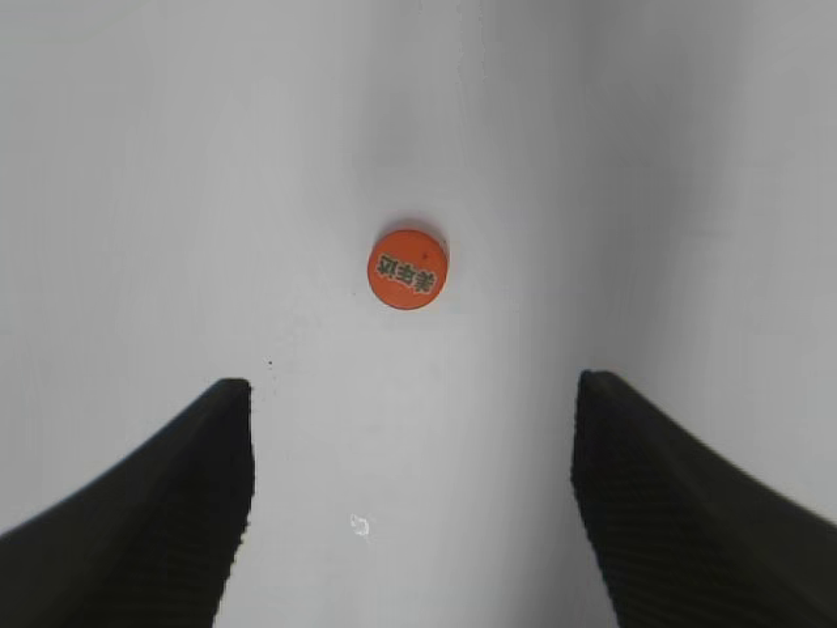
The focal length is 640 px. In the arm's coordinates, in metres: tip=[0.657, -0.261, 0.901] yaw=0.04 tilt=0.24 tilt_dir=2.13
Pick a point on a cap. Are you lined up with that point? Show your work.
Cap: pixel (409, 270)
Where the gripper would land: (446, 290)
Error right in the image: about -0.013 m
Error up in the image: about 0.009 m
Image right, in the arm's axes = (cos(yaw), sin(yaw)) = (cos(0.04), sin(0.04)) = (0.999, 0.040)
Image up, in the arm's axes = (-sin(yaw), cos(yaw)) = (-0.040, 0.999)
Move = error right * image right + error up * image up = -0.013 * (0.999, 0.040) + 0.009 * (-0.040, 0.999) = (-0.013, 0.008) m
New position = tip + move = (0.657, -0.261) + (-0.013, 0.008) = (0.644, -0.253) m
Length of the move = sqrt((-0.013)^2 + 0.008^2) = 0.015 m
Lined up (within 0.02 m)? 0.015 < 0.02, so yes
